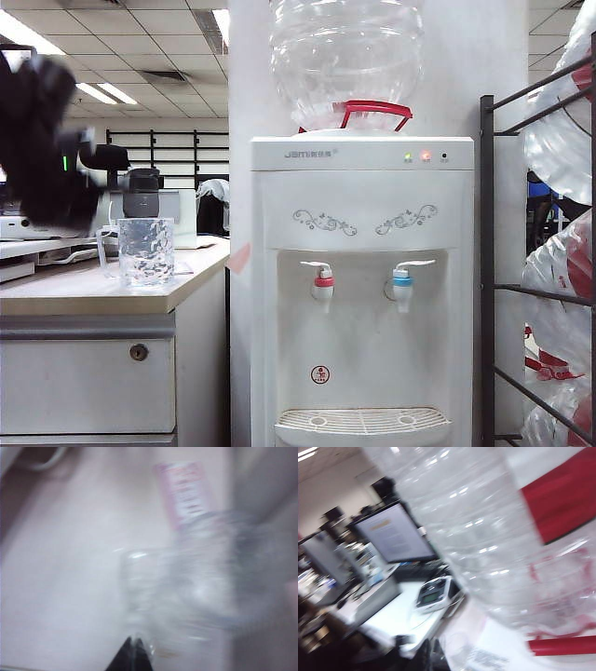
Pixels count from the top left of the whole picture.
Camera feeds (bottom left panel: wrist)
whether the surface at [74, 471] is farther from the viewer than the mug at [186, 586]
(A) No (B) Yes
B
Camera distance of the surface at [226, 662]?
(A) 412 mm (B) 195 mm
B
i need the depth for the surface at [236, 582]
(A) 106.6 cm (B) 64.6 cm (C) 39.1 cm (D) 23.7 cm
D
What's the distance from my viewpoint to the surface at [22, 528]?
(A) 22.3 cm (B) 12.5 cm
A
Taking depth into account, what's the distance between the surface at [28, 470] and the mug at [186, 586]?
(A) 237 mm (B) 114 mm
A
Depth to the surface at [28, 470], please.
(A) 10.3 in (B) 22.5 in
A
